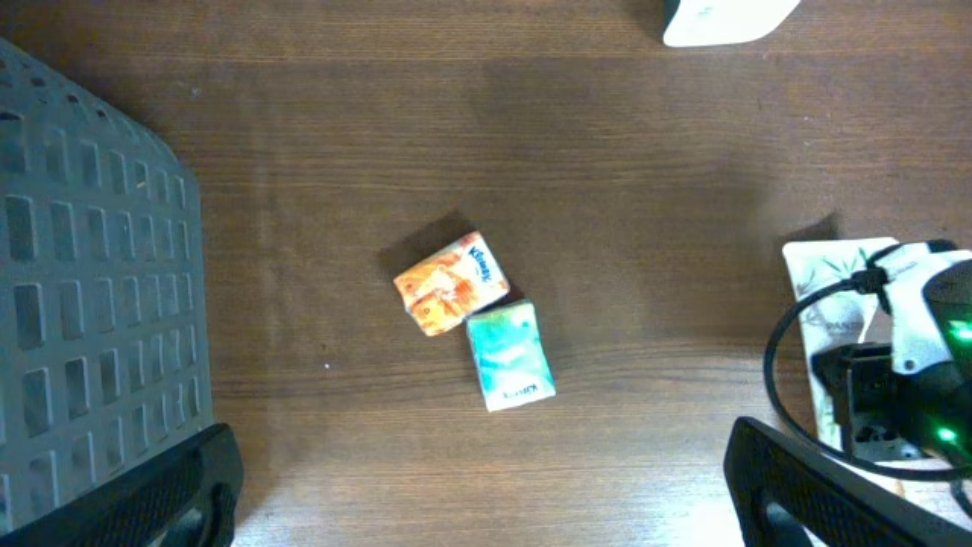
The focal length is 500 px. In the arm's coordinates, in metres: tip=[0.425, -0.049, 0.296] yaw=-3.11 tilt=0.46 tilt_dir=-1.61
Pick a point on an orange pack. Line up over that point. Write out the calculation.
Orange pack: pixel (453, 283)
Going straight down, the gripper lands at: (473, 319)
Error right in the picture ≈ -0.015 m
Error up in the picture ≈ 0.027 m
Picture right, in the arm's axes = (cos(yaw), sin(yaw)) = (cos(-3.11), sin(-3.11)) = (-1.000, -0.032)
Picture up, in the arm's axes = (-sin(yaw), cos(yaw)) = (0.032, -1.000)
Move = error right * picture right + error up * picture up = -0.015 * (-1.000, -0.032) + 0.027 * (0.032, -1.000) = (0.016, -0.027) m
Goal = tip + move = (0.425, -0.049) + (0.016, -0.027) = (0.441, -0.076) m
Length of the move = sqrt(0.016^2 + (-0.027)^2) = 0.031 m
Already lined up (within 0.02 m)? 0.031 >= 0.02, so no
